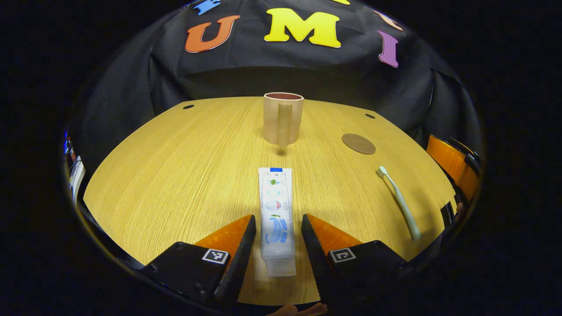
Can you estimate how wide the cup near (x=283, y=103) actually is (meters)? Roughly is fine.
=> I'd put it at 0.07 m.
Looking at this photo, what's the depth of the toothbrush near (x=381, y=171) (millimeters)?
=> Roughly 201 mm from the viewpoint.
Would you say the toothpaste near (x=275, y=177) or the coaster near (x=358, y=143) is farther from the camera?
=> The coaster sits farther back.
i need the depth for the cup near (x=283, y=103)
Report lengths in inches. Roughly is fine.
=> 7 in or so.
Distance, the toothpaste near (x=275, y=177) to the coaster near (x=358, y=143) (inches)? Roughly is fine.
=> It comes to 9 in.
